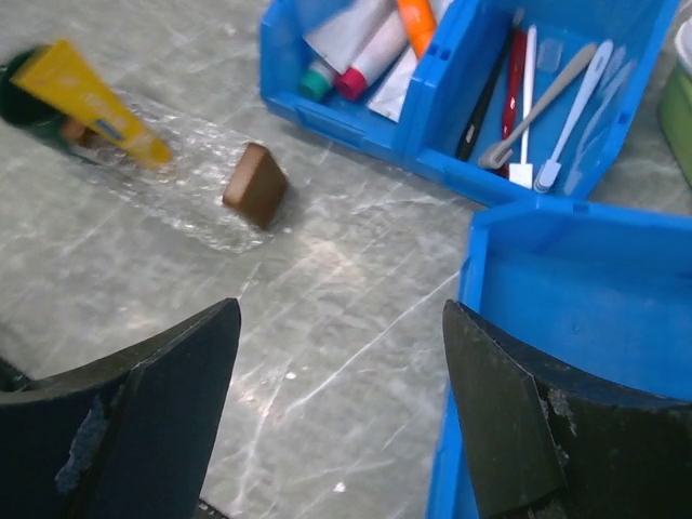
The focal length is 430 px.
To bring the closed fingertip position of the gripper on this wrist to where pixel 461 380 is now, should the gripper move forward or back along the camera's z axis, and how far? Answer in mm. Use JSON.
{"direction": "back", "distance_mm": 27}

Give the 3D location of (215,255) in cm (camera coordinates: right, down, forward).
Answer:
(-14.1, -0.2, 43.5)

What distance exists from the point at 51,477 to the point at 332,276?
0.358 metres

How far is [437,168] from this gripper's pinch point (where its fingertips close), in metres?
0.258

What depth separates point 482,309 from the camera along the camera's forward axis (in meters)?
0.394

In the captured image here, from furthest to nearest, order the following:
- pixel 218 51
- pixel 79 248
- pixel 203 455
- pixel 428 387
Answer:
pixel 218 51, pixel 79 248, pixel 428 387, pixel 203 455

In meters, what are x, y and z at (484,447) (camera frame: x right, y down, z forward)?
(0.031, 0.045, 0.100)

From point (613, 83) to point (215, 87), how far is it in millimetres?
403

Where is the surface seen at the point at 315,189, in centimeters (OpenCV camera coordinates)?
(-4.0, -7.0, 44.0)

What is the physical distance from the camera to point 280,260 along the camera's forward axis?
0.427 m

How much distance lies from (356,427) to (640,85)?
0.360 m

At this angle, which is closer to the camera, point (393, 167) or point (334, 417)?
point (334, 417)

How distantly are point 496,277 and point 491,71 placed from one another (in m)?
0.217

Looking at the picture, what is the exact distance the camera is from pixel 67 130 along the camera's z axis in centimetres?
38.7

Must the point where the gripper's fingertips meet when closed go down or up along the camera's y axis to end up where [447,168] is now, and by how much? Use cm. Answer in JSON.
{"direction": "up", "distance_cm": 9.7}

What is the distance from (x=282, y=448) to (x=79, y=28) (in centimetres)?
54.7

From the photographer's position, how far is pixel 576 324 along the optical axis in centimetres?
38.4

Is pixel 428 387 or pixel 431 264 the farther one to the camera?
pixel 431 264

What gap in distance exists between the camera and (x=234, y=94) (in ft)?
1.559

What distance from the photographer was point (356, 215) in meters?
0.430

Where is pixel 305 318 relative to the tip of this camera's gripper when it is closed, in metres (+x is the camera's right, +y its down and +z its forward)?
(-0.041, 0.041, 0.262)

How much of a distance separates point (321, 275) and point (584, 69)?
1.135ft

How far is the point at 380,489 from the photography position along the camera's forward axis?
0.372m

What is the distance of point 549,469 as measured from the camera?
0.222ft

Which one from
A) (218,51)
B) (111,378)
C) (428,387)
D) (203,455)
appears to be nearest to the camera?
(111,378)

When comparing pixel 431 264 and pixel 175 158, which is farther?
pixel 175 158

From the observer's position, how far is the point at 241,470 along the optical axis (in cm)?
38.6
